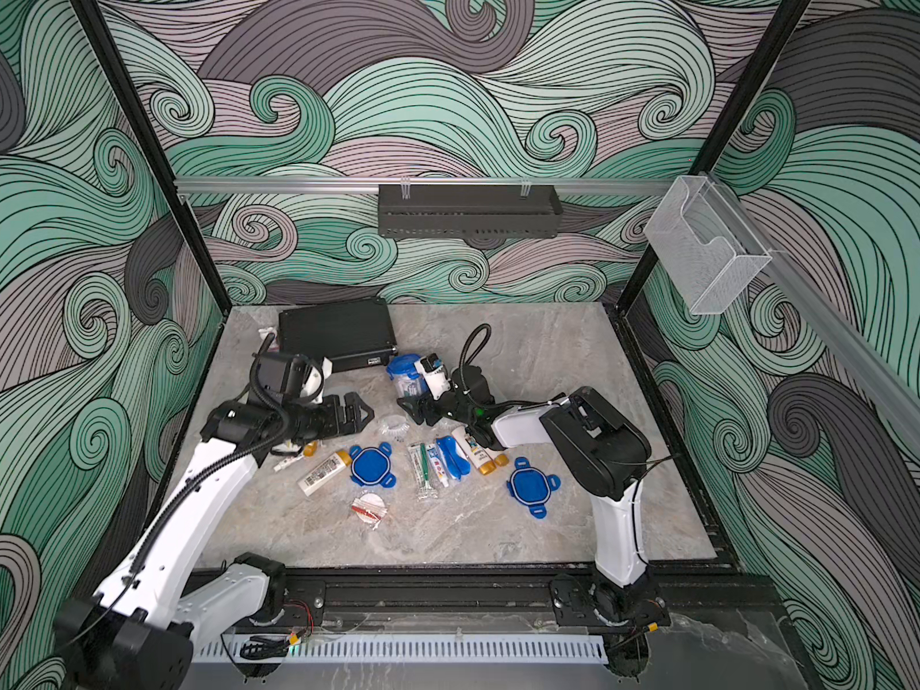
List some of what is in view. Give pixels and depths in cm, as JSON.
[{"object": "round red white packet", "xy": [370, 508], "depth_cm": 85.9}, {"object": "blue toothbrush packet", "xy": [456, 463], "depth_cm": 92.1}, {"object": "white perforated cable duct", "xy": [540, 646], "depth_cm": 71.4}, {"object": "white tube orange cap", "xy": [342, 459], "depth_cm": 91.0}]
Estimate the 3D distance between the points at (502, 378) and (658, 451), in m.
0.382
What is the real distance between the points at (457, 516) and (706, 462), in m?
0.585
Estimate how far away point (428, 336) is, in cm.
116.6
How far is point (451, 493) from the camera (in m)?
0.883
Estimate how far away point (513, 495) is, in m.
0.874
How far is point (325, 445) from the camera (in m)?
0.919
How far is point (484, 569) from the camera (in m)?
0.815
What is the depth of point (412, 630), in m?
0.726
